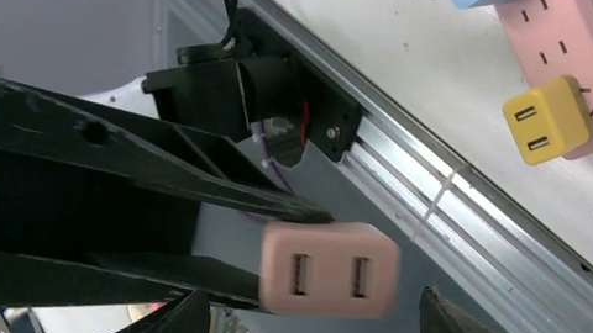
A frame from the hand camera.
Query: Quick one: depth of the pink power strip? Give it in cm. Round it. Spell it out.
Result: Twenty-eight centimetres.
Query: What width must the gripper clear to close on the yellow plug? Give it in cm. Round it. Spell it out.
Result: Five centimetres.
Query: How far is the yellow plug from where the picture was taken? Give it in cm. Round it. Spell it out.
Result: Twenty-six centimetres.
